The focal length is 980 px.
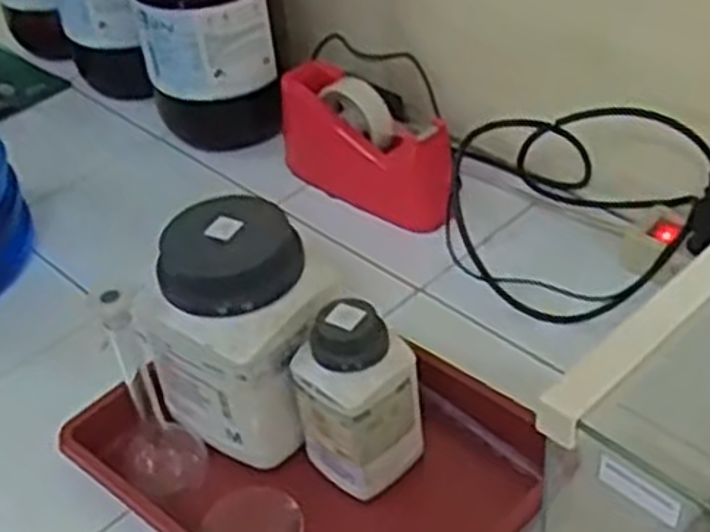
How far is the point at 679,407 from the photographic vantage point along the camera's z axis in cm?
63.4

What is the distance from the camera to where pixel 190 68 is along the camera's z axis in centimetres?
102.7

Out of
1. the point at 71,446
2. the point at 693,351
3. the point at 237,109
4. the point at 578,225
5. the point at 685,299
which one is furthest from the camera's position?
the point at 237,109

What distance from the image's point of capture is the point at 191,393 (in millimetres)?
723

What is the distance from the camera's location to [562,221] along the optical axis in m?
0.956

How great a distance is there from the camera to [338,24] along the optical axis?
1.145 m

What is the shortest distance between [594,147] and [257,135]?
0.369m

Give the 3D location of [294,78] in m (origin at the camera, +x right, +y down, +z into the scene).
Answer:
(-0.062, -0.194, 1.014)

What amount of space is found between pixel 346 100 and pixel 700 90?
34.0 cm

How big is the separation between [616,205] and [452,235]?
0.557 ft

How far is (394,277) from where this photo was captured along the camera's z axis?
0.889 m

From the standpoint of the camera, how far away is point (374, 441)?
67.1 cm

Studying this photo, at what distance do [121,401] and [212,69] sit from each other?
0.407 m

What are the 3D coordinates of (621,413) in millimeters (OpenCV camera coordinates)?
(175, 97, 638)

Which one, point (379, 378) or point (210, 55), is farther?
point (210, 55)

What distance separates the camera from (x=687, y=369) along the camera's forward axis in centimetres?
63.1

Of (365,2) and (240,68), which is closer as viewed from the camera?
(240,68)

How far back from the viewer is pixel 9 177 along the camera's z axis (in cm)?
95.8

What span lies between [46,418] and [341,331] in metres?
0.359

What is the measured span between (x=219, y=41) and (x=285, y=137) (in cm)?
12.2

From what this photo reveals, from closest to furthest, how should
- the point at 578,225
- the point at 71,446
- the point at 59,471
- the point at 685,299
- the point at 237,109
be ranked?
1. the point at 685,299
2. the point at 71,446
3. the point at 59,471
4. the point at 578,225
5. the point at 237,109

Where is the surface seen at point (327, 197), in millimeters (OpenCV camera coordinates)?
(-29, -70, 1005)

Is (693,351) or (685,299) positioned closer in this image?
(685,299)
